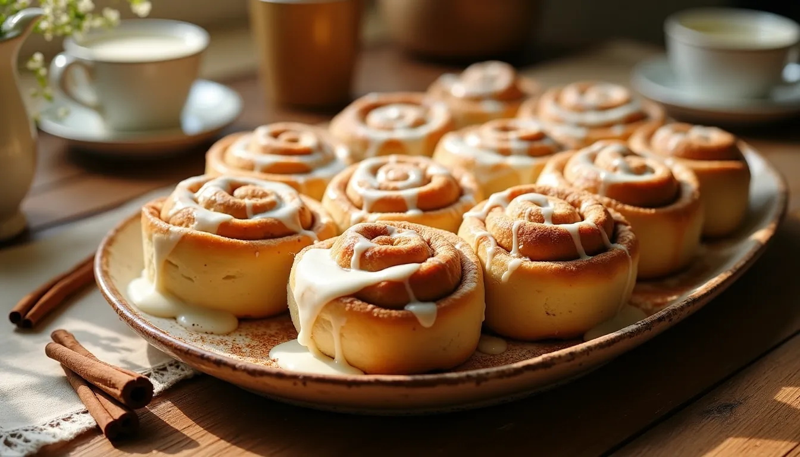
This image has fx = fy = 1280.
Which is nearer to the camera, would you say: the cinnamon roll at (225, 247) or pixel (80, 77)? Tell me briefly. The cinnamon roll at (225, 247), by the look of it.
Estimate the distance between the camera and the white ceramic teacup at (132, 72). I need it in millimeters. Tell me briefly. I'd estimate 859 mm.
distance camera the cinnamon stick at (105, 376)
I need it in millimeters. Tell me briefly. 601 mm or so.
For this image, determine the depth of pixel (153, 231). I need it in millimeters. Tell me briefly. 660 mm.
Range to the white saucer at (146, 143)? I need it in millimeters. Tell me briefly. Somewhere near 865 mm.
